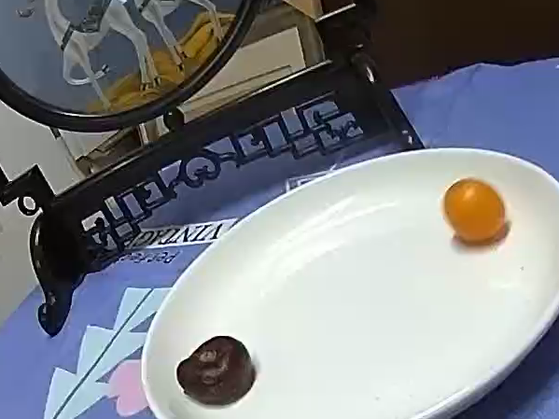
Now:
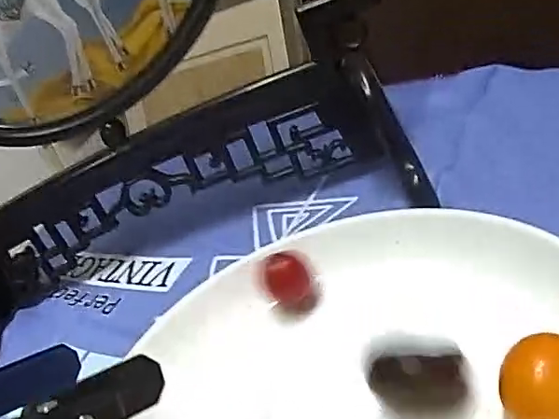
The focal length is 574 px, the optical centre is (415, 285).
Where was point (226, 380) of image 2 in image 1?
[267, 280]
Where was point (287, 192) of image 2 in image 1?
[313, 165]
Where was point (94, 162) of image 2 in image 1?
[154, 147]
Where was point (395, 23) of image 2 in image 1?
[404, 49]
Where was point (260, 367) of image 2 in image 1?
[294, 268]
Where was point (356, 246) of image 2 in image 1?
[365, 182]
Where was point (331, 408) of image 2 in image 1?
[346, 283]
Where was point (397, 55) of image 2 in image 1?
[408, 77]
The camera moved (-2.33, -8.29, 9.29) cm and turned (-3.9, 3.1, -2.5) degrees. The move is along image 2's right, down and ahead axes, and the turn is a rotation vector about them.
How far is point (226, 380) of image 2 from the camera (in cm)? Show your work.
Same point in image 1: (267, 280)
Lens distortion: too large to triangulate
Depth ≈ 28.1 cm
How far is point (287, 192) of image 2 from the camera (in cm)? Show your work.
Same point in image 1: (313, 165)
Lens distortion: small
With the camera's turn undone = (313, 165) rotated by (3.9, -3.1, 2.5) degrees = (285, 117)
Disparity in y = 117 - 192 = -75 px
Pixels from centre = 117 - 285 = -168 px
Depth = (focal length × move down - pixels from centre × move ahead) / disparity = (574 × (-8.29) - (-168) × 9.29) / (-75) = (-4758.46 - (-1560.72)) / (-75) = -3197.74 / (-75) = 42.6 cm
